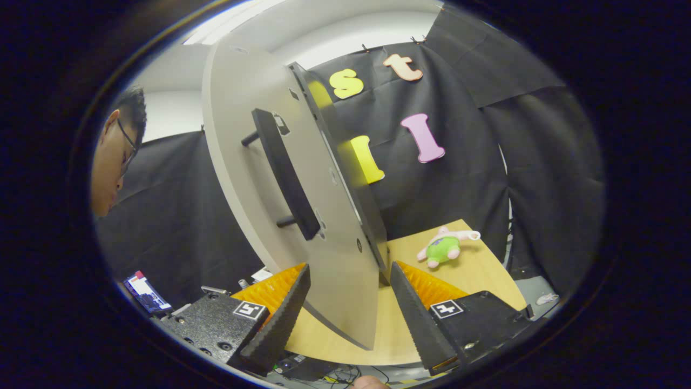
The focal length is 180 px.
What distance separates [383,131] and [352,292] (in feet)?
2.471

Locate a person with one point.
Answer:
(116, 156)

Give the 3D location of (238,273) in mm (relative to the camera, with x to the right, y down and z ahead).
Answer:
(-658, 512, 798)

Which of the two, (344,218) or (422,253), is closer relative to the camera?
(344,218)

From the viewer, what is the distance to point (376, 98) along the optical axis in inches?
28.41

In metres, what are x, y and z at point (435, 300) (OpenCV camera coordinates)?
(0.054, 0.071, 0.078)

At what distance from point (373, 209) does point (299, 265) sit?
497 mm

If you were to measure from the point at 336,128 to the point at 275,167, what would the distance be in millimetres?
461

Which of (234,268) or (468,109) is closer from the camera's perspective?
(468,109)

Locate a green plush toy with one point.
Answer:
(445, 248)

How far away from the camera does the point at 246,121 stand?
0.143 meters

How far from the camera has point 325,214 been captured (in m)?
0.266

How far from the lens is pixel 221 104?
0.348 ft

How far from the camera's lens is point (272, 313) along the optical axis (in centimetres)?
7.0

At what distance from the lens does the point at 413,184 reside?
747mm

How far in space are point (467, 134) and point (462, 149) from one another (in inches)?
3.63

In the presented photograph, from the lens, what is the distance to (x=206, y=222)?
778 mm

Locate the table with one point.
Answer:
(486, 275)

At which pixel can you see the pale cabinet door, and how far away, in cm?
(334, 270), 22.4 cm

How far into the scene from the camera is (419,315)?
69 millimetres

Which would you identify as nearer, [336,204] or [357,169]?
[336,204]
